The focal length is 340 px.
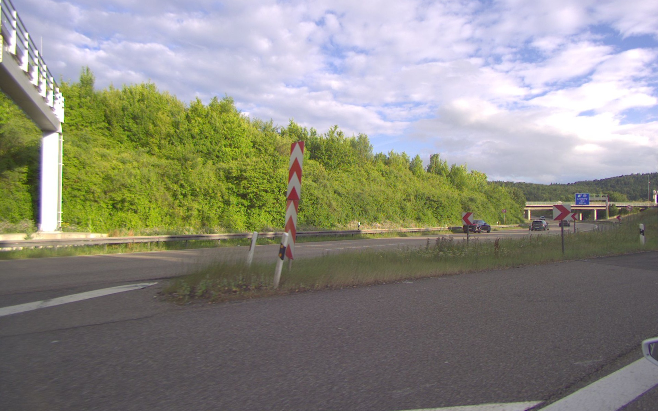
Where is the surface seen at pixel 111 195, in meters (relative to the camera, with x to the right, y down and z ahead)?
(-14.43, -0.77, 22.09)

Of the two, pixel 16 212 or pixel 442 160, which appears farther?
pixel 442 160

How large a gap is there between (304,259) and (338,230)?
64.2 feet

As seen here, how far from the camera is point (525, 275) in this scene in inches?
299

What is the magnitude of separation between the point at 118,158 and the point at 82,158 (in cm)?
252

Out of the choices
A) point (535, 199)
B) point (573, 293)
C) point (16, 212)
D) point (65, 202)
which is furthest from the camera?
point (65, 202)

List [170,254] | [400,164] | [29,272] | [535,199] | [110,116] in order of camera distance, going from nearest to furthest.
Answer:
1. [29,272]
2. [535,199]
3. [170,254]
4. [110,116]
5. [400,164]

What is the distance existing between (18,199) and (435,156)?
239ft

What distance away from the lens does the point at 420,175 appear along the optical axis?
67729 millimetres

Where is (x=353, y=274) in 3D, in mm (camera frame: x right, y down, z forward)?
(457, 1309, 6876)

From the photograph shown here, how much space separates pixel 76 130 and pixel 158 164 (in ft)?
18.9

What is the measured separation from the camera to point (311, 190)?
1269 inches

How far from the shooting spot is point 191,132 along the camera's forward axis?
32.5 meters

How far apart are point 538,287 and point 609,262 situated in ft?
16.8

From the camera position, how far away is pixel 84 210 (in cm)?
2074

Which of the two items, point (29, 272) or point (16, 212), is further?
point (16, 212)

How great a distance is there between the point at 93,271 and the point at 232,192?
65.3 ft

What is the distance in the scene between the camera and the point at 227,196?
27.4 m

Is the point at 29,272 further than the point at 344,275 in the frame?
Yes

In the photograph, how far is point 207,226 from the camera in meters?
24.7

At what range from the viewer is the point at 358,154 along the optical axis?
175 feet

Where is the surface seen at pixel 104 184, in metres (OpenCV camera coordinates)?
(-15.64, -1.59, 23.20)

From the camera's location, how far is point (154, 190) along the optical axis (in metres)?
23.8
